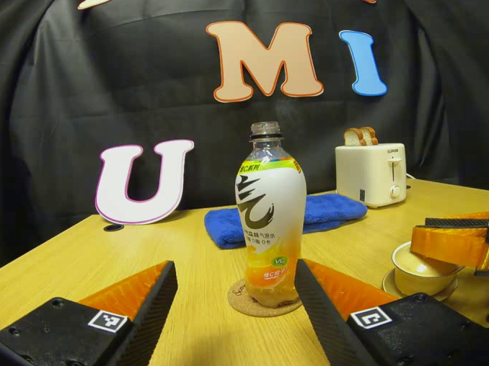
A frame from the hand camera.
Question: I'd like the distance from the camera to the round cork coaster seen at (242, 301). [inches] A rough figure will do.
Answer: That's 8 inches.

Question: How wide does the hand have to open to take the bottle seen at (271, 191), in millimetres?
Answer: It measures about 53 millimetres.

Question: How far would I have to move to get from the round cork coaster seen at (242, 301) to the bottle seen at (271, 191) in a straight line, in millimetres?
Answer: About 151 millimetres, straight-line.

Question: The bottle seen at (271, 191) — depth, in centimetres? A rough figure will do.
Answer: Maybe 17 centimetres.

